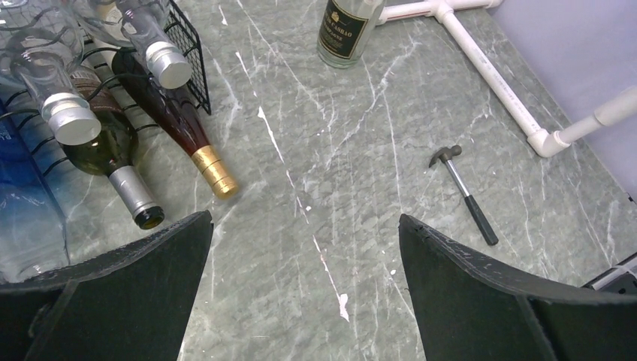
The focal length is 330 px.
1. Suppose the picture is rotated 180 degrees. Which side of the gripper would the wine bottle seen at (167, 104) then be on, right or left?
Right.
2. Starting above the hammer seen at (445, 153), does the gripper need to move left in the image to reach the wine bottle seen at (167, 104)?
Yes.
